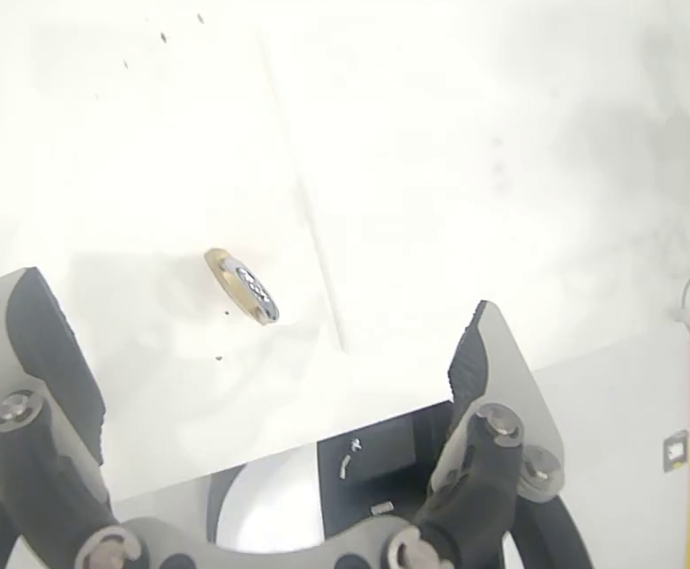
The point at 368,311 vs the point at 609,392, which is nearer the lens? the point at 368,311
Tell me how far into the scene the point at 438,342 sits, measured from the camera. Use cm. Depth: 30.4 cm.
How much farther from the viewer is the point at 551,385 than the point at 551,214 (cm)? Around 94.4 cm deeper.
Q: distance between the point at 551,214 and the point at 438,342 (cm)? It's about 13.1 cm.
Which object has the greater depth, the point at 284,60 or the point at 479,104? Probably the point at 479,104.
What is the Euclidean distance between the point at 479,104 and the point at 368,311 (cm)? I'd say 16.0 cm.
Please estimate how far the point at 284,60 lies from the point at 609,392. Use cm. Roughly 150.9 cm.
